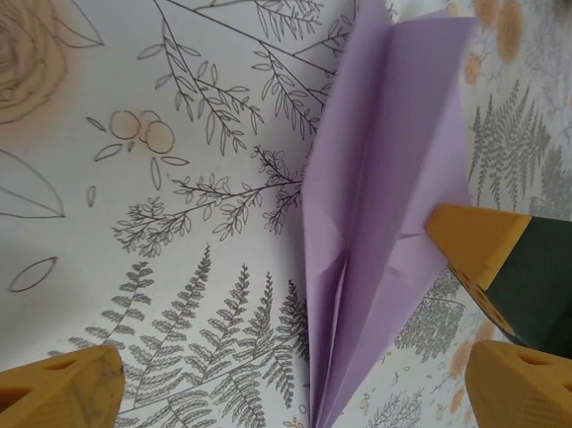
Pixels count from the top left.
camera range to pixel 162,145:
11.7 cm
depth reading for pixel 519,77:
27.9 cm
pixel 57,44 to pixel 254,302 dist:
10.4 cm
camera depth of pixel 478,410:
8.7 cm
